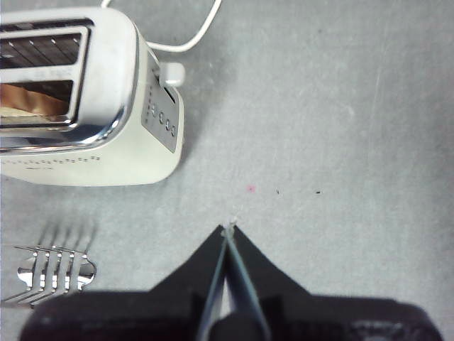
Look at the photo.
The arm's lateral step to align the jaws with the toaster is 13 cm left.
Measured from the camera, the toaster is 29 cm away.
